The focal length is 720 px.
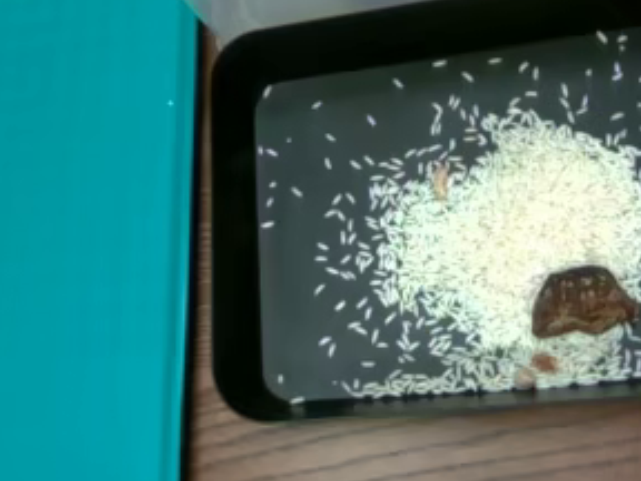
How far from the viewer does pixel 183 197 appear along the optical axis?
0.37 metres

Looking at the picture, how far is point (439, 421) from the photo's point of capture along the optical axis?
32.8 centimetres

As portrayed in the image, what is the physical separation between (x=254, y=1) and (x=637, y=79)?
0.19 m

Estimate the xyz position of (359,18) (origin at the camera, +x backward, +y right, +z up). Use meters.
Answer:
(-0.343, 0.019, 0.107)

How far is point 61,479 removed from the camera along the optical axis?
1.179 feet

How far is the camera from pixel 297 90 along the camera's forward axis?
1.248 ft

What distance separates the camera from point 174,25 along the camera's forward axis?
411 millimetres

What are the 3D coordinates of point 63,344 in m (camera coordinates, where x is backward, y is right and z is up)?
(-0.376, -0.133, -0.053)

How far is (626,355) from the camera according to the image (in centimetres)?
31.4

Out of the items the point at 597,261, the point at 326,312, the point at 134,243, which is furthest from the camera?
the point at 134,243

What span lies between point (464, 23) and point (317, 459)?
21.7 centimetres

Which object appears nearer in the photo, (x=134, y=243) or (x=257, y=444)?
(x=257, y=444)

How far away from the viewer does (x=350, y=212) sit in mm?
357

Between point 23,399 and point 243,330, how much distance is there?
4.88 inches

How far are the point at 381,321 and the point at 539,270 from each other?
0.07 metres

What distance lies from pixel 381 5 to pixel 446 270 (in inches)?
5.11

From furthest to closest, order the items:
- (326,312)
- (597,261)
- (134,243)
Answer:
(134,243) → (326,312) → (597,261)

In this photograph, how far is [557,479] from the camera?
0.31 m

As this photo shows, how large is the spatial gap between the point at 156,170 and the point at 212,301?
0.09m

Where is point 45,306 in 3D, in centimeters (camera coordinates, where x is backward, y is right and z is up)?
(-38.4, -14.6, -3.4)

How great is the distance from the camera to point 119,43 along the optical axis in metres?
0.42

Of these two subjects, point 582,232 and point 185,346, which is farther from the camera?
point 185,346

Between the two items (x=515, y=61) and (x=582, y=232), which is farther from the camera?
(x=515, y=61)
